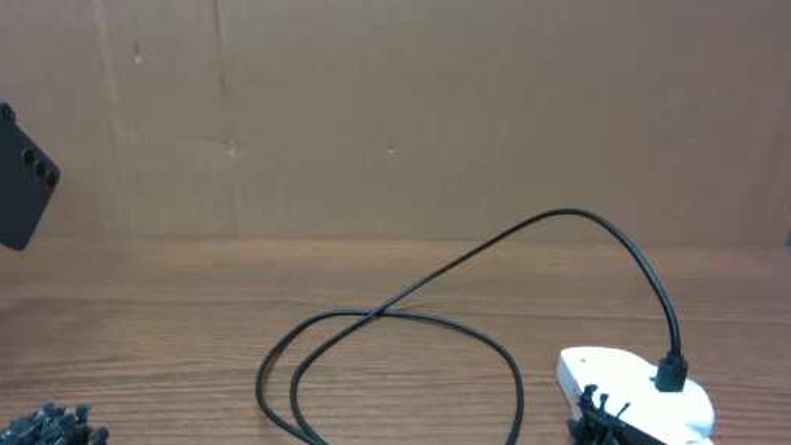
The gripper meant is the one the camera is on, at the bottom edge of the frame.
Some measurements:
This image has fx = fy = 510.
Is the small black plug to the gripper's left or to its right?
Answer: right
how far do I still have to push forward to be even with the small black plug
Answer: 16.0 centimetres
